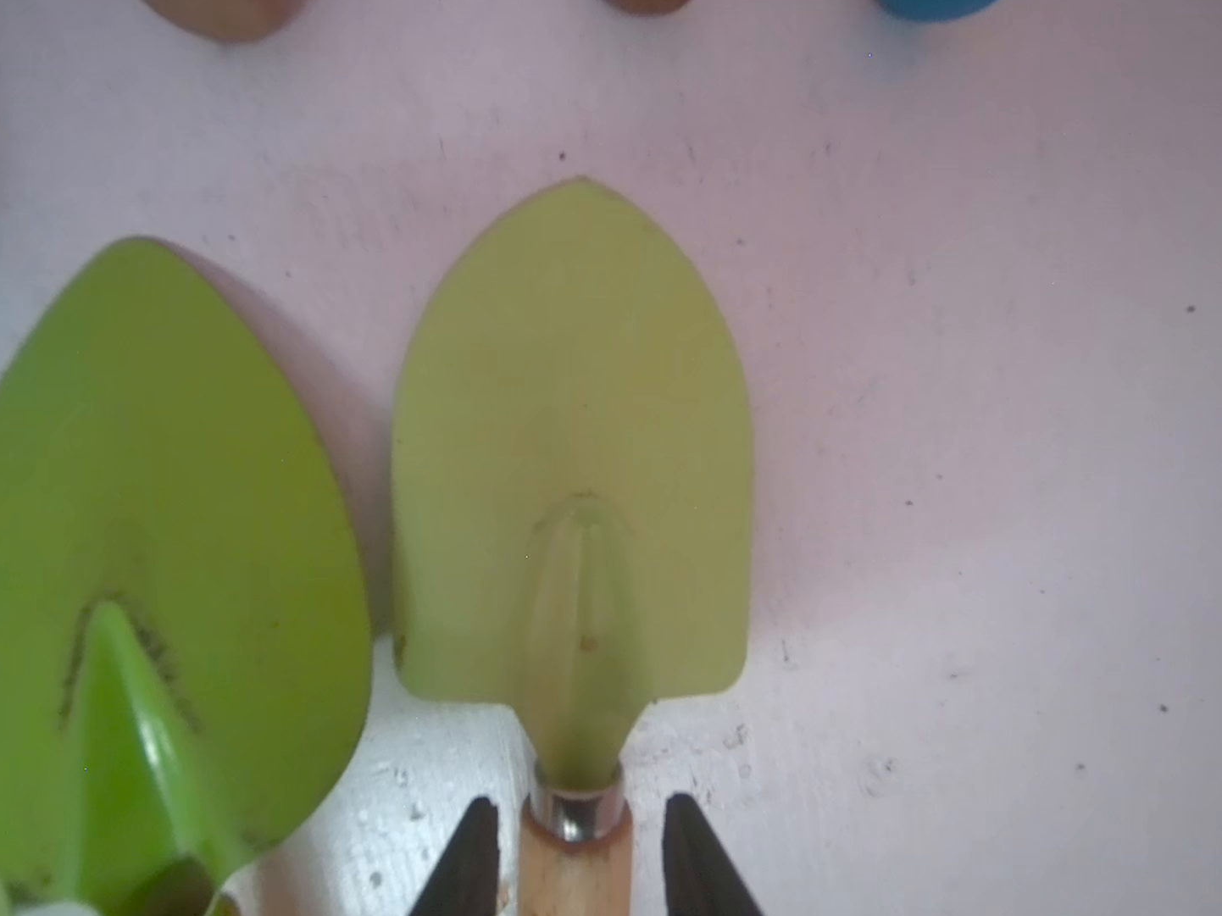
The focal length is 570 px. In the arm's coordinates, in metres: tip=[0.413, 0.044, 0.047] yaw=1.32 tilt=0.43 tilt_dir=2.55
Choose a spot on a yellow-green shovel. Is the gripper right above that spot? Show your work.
Yellow-green shovel: pixel (567, 419)
Going straight down, the gripper lands at: (572, 791)
Error right in the picture ≈ 0.000 m
Error up in the picture ≈ 0.066 m
Picture right, in the arm's axes = (cos(yaw), sin(yaw)) = (cos(1.32), sin(1.32)) = (0.248, 0.969)
Picture up, in the arm's axes = (-sin(yaw), cos(yaw)) = (-0.969, 0.248)
Move = error right · picture right + error up · picture up = 0.000 · (0.248, 0.969) + 0.066 · (-0.969, 0.248) = (-0.064, 0.016) m
Goal = tip + move = (0.413, 0.044) + (-0.064, 0.016) = (0.349, 0.060) m
Distance to move = √((-0.064)² + 0.016²) = 0.066 m
Lined up (within 0.02 m)? 0.066 ≥ 0.02, so no
